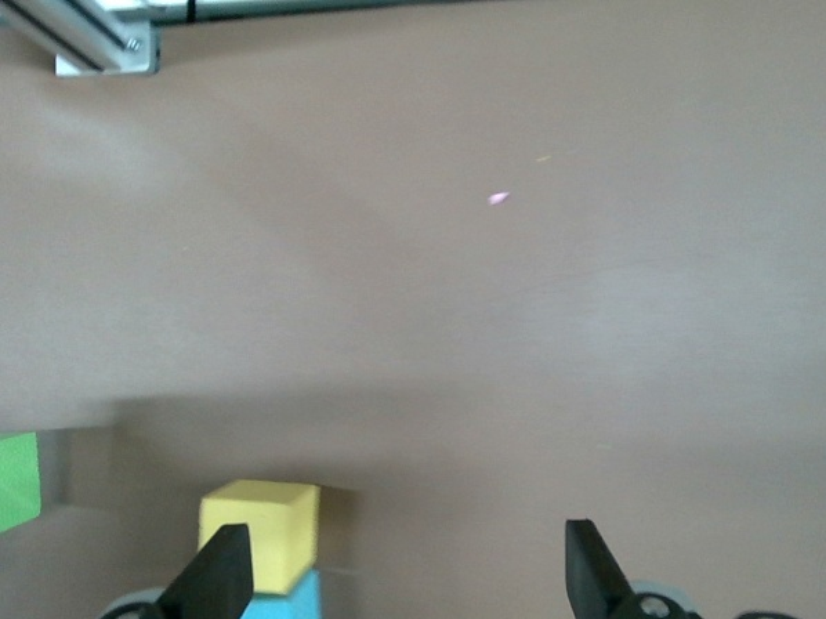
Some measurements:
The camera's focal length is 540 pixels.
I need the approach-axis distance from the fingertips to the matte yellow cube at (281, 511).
182 mm ahead.
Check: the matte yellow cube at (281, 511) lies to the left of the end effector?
Yes.
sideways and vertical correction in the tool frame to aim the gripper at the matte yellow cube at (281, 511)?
You'd move 96 mm to the left and 80 mm down.
